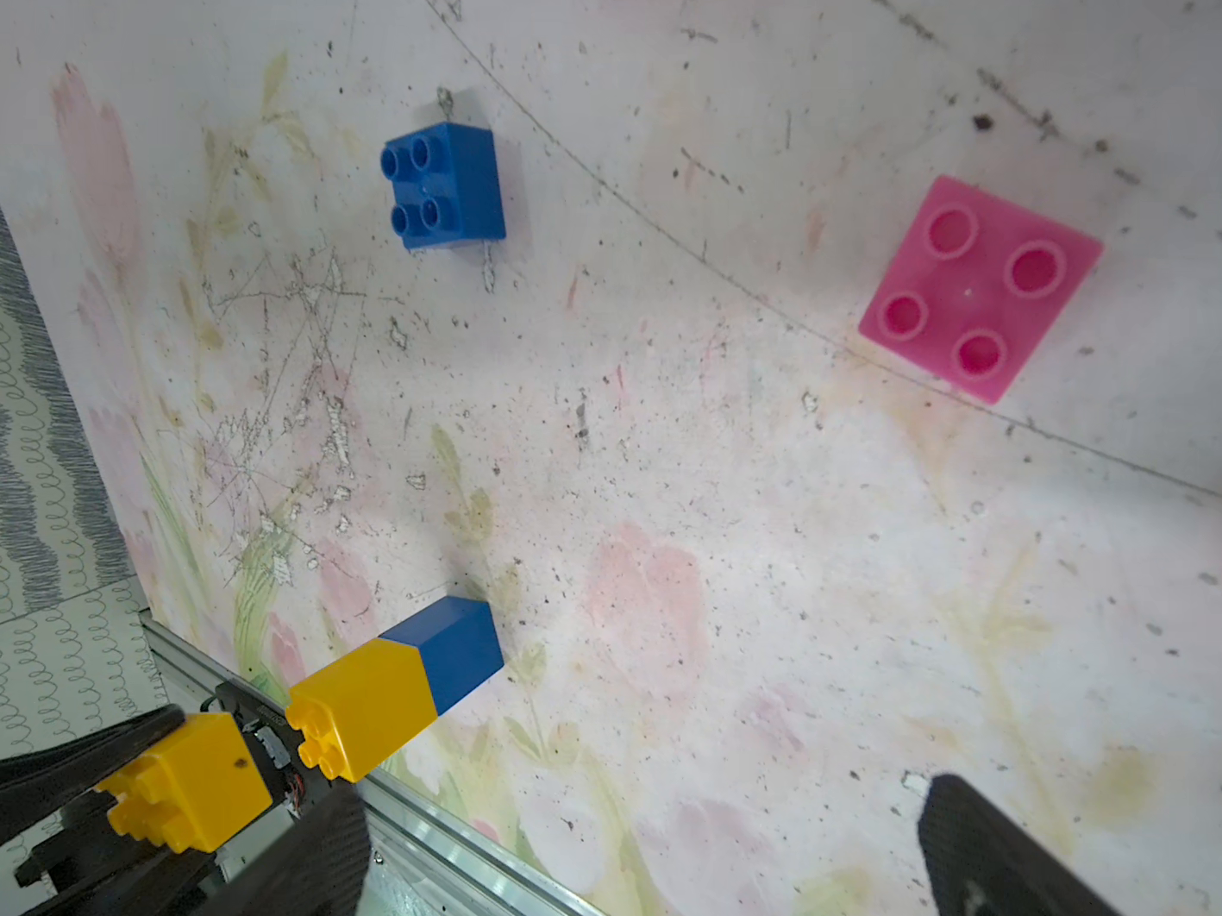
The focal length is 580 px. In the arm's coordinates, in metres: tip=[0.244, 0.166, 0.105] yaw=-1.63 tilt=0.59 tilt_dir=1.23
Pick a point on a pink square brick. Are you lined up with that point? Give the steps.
Pink square brick: at (987, 271)
Going straight down, the gripper lands at: (819, 581)
Offset right in the picture ≈ 0.031 m
Offset up in the picture ≈ 0.081 m
Picture right, in the arm's axes = (cos(yaw), sin(yaw)) = (cos(-1.63), sin(-1.63)) = (-0.059, -0.998)
Picture up, in the arm's axes = (-sin(yaw), cos(yaw)) = (0.998, -0.059)
Move = offset right · picture right + offset up · picture up = 0.031 · (-0.059, -0.998) + 0.081 · (0.998, -0.059) = (0.079, -0.036) m
New position = tip + move = (0.244, 0.166) + (0.079, -0.036) = (0.323, 0.130) m
Distance to move = √(0.079² + (-0.036)²) = 0.087 m
Lined up (within 0.02 m)? 0.087 ≥ 0.02, so no
